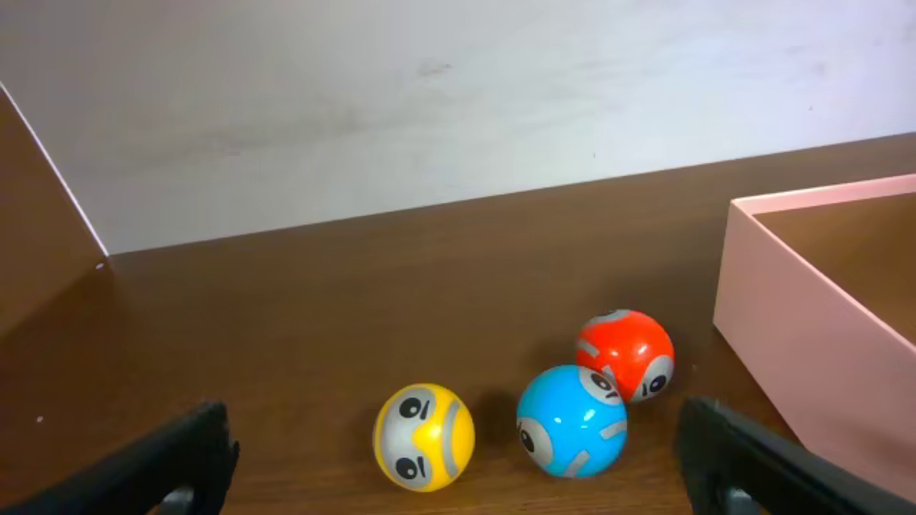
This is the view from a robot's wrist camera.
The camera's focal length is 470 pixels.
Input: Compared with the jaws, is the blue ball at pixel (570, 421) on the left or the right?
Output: right
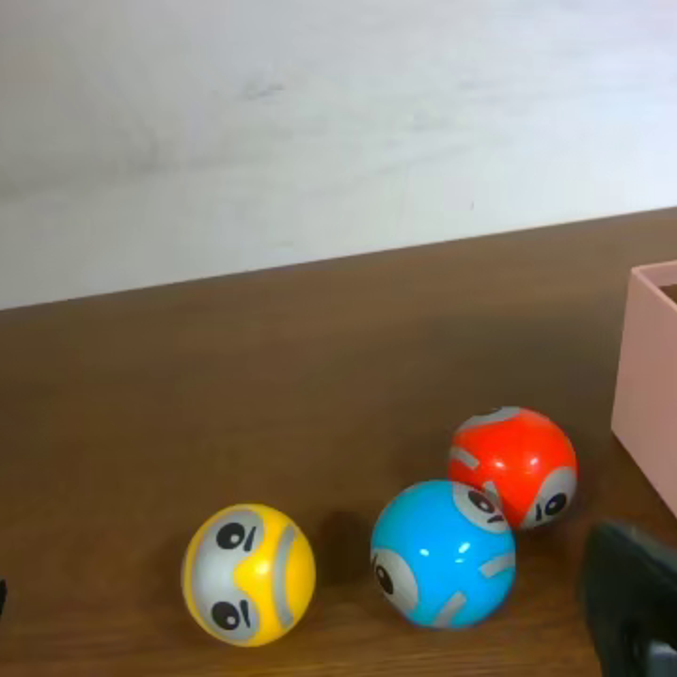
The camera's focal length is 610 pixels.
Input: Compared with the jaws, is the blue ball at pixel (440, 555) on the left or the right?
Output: right
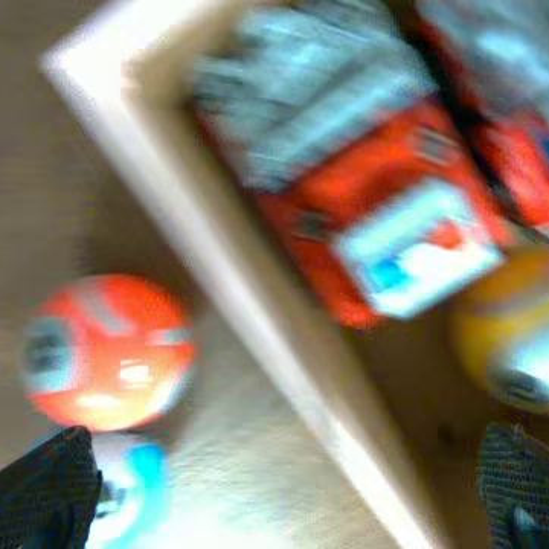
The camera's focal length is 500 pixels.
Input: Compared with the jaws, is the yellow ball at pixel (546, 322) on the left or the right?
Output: right
